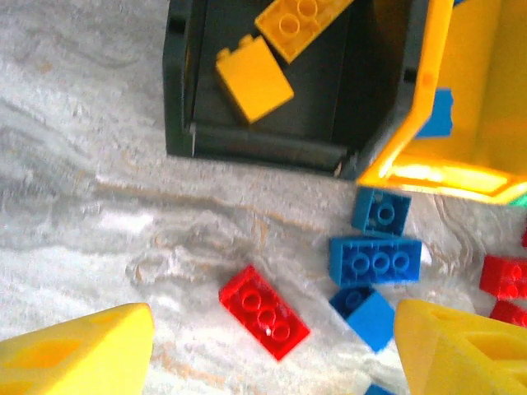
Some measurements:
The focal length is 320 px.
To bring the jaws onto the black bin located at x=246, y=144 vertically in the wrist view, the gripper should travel 2.0 cm up.
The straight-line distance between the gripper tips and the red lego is 13.9 cm.
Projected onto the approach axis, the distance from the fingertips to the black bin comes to 11.1 cm.
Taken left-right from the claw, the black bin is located 1.5 cm left.
